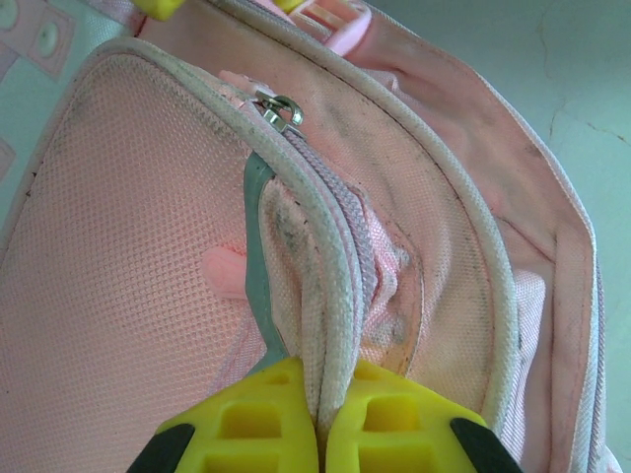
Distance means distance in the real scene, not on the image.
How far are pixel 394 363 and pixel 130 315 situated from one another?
82mm

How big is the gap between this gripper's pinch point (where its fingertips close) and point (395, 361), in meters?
0.030

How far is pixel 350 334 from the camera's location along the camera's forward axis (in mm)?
74

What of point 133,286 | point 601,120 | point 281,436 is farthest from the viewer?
point 601,120

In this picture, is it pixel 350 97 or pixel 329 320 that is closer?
pixel 329 320

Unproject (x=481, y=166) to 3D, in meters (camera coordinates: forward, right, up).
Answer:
(0.153, 0.065, 0.028)

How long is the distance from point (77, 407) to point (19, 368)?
0.096 feet

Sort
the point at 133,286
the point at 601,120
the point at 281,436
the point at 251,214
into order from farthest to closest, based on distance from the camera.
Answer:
the point at 601,120 > the point at 133,286 > the point at 251,214 > the point at 281,436

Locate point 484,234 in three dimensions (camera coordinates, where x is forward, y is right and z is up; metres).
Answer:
(0.113, 0.049, 0.001)

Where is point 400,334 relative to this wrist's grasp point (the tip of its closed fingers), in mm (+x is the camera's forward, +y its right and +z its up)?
(22, 24, 6)

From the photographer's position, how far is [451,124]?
0.514 feet

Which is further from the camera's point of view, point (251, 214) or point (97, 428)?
point (97, 428)

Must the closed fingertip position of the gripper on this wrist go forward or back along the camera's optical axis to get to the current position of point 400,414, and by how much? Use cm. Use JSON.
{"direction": "back", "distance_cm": 2.3}

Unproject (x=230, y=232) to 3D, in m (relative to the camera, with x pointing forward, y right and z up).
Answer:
(0.107, -0.024, 0.001)

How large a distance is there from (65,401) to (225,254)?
8.5cm

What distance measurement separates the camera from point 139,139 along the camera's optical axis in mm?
115

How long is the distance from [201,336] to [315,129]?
75 millimetres

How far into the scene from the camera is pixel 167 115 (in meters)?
0.108

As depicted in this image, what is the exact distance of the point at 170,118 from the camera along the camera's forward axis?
0.108m

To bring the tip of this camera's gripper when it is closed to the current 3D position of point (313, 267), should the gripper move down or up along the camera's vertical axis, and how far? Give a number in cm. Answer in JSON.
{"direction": "up", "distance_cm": 2.9}

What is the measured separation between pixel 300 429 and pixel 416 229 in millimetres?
75

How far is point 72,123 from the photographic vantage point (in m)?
0.123

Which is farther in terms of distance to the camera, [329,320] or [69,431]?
[69,431]

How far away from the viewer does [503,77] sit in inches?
8.80

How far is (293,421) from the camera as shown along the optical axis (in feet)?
0.211

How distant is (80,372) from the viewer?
0.426 feet

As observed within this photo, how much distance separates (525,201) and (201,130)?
0.122 meters
